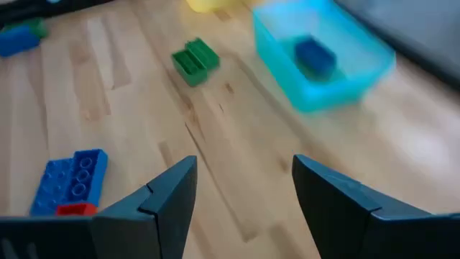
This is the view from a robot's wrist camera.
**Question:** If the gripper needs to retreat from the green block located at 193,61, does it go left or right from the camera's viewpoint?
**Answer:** Right

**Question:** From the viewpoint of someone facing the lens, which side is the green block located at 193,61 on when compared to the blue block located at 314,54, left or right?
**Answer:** Right

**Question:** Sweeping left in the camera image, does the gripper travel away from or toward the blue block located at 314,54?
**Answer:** Away from

